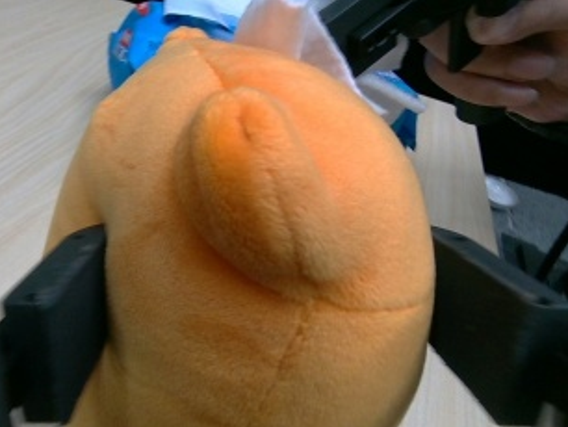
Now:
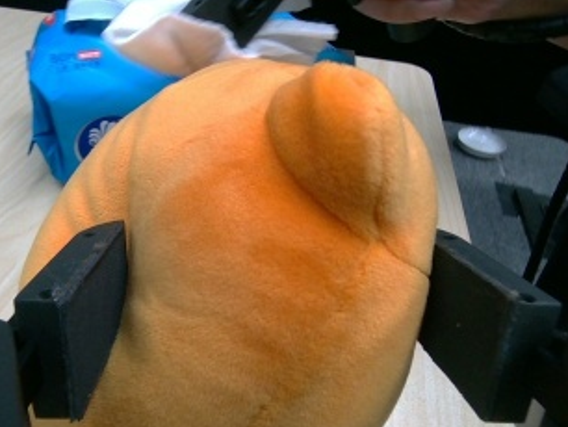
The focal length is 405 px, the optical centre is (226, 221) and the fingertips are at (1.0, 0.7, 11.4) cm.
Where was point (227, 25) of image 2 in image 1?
[344, 46]
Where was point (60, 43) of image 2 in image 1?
[157, 32]
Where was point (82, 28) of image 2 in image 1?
[177, 21]
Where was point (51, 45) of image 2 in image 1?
[148, 33]
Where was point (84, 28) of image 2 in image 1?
[178, 21]
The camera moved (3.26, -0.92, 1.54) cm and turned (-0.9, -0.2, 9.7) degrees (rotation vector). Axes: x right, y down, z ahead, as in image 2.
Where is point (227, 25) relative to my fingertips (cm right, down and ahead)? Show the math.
Match in image 1: (344, 46)
Lens distortion: small
With the camera's turn undone = (344, 46) rotated by (0.9, 0.2, -9.7) degrees = (314, 21)
Disparity in x = 314 - 227 = 87 px
Pixels from centre = 314 - 226 = 88 px
Depth = (focal length * move right - pixels from centre * move ahead) / disparity = (405 * 3.26 - 88 * 1.54) / 87 = (1320.3 - 135.52) / 87 = 1184.78 / 87 = 13.6 cm
Right of the camera = (x - centre x) * depth / focal length = (227 - 226) * 13.6 / 405 = 0.0 cm
Down from the camera = (y - centre y) * depth / focal length = (25 - 221) * 13.6 / 405 = -6.6 cm
From the fingertips = (right, down, depth) - fingertips = (0.0, -6.6, 13.6) - (1.0, 0.7, 11.4) = (-1.0, -7.3, 2.2) cm
Between the fingers? no
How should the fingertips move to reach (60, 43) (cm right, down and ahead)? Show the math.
Match in image 1: (157, 32)
Lens distortion: small
With the camera's turn undone = (157, 32) rotated by (0.9, 0.2, -9.7) degrees = (126, 39)
Disparity in x = 126 - 60 = 66 px
Pixels from centre = 126 - 226 = -100 px
Depth = (focal length * move right - pixels from centre * move ahead) / disparity = (405 * 3.26 - (-100) * 1.54) / 66 = (1320.3 - (-154)) / 66 = 1474.3 / 66 = 22.3 cm
Right of the camera = (x - centre x) * depth / focal length = (60 - 226) * 22.3 / 405 = -9.1 cm
Down from the camera = (y - centre y) * depth / focal length = (43 - 221) * 22.3 / 405 = -9.8 cm
From the fingertips = (right, down, depth) - fingertips = (-9.1, -9.8, 22.3) - (1.0, 0.7, 11.4) = (-10.1, -10.5, 10.9) cm
Between the fingers? no
